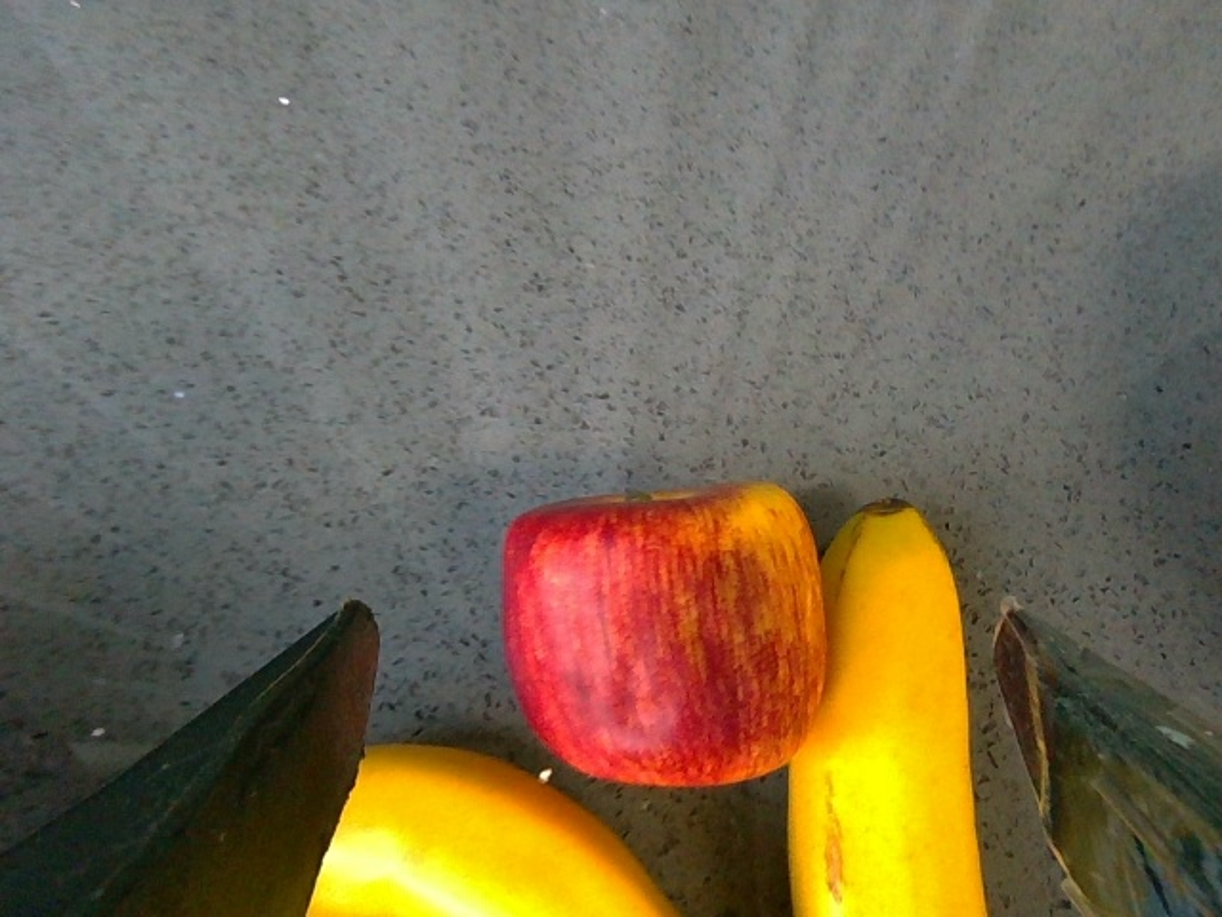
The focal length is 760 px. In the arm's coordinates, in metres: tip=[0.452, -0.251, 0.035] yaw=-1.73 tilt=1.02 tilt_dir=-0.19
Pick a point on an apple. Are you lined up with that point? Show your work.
Apple: at (669, 640)
Where the gripper would land if lowered vertically: (640, 695)
Offset right in the image: about 0.005 m
Offset up in the image: about 0.009 m
Image right, in the arm's axes = (cos(yaw), sin(yaw)) = (cos(-1.73), sin(-1.73)) = (-0.159, -0.987)
Image up, in the arm's axes = (-sin(yaw), cos(yaw)) = (0.987, -0.159)
Move = offset right * image right + offset up * image up = 0.005 * (-0.159, -0.987) + 0.009 * (0.987, -0.159) = (0.008, -0.006) m
New position = tip + move = (0.452, -0.251) + (0.008, -0.006) = (0.460, -0.257) m
Distance to move = sqrt(0.008^2 + (-0.006)^2) = 0.010 m
Lined up (within 0.02 m)? 0.010 < 0.02, so yes
